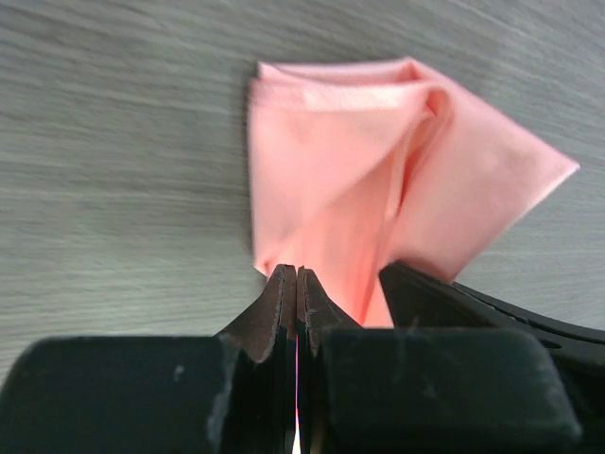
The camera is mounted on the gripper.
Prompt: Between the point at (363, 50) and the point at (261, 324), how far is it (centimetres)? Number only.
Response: 12.9

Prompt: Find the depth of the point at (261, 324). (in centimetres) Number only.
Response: 8.6

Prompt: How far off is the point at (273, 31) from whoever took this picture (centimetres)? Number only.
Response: 14.0

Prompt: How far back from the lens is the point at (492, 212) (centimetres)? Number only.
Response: 14.9

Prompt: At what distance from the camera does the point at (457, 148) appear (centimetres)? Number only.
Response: 15.2

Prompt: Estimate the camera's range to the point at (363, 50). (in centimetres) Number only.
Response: 16.0

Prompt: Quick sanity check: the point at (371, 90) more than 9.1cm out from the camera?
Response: Yes

